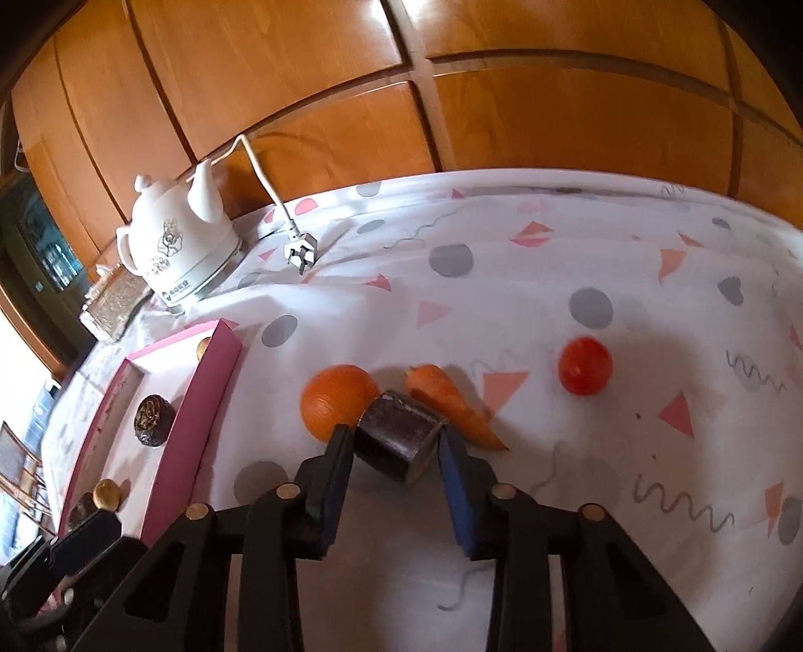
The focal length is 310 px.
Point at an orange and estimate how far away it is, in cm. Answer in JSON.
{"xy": [338, 399], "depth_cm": 12.8}
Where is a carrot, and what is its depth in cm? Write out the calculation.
Location: (452, 404)
Edge pixels: (409, 369), (505, 443)
Size in pixels = √((505 − 409)² + (443 − 369)²) = 121 px
Physical size ≈ 5.8 cm
Distance from the camera = focal length × physical size / size in pixels = 310 × 5.8 / 121 = 14.9 cm
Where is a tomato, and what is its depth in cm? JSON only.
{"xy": [585, 372], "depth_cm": 12.3}
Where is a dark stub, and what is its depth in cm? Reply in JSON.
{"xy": [399, 435], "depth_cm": 11.1}
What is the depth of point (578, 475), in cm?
10.9
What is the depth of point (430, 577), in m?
0.098
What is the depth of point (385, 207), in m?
0.316
